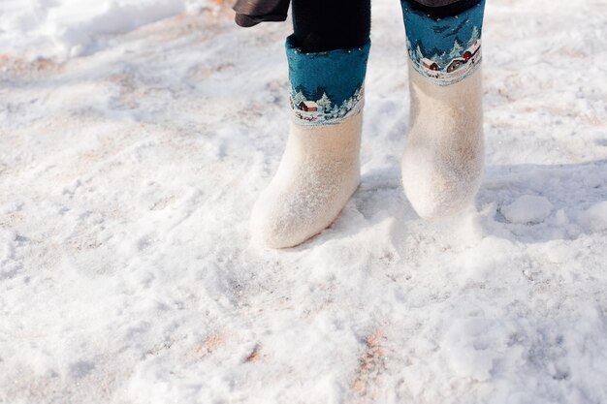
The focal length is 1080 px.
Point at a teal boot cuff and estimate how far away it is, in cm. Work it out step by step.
Location: (326, 83)
Edge pixels: (292, 108), (369, 47)
Size in pixels = sqrt((369 - 292)^2 + (108 - 47)^2) = 98 px
Physical size: about 15.8 cm
Distance from the camera = focal length * physical size / size in pixels = 1080 * 15.8 / 98 = 174.1 cm
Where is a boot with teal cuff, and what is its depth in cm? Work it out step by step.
Location: (315, 147)
Edge pixels: (288, 246), (342, 50)
Size in pixels = sqrt((342 - 288)^2 + (246 - 50)^2) = 203 px
Physical size: about 33.5 cm
Distance from the camera = focal length * physical size / size in pixels = 1080 * 33.5 / 203 = 178.2 cm
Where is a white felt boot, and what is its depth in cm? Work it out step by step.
Location: (444, 144)
Edge pixels: (436, 216), (448, 86)
Size in pixels = sqrt((448 - 436)^2 + (216 - 86)^2) = 131 px
Physical size: about 20.9 cm
Distance from the camera = focal length * physical size / size in pixels = 1080 * 20.9 / 131 = 172.3 cm
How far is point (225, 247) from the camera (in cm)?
180.3
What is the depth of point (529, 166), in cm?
196.3
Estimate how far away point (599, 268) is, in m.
1.662
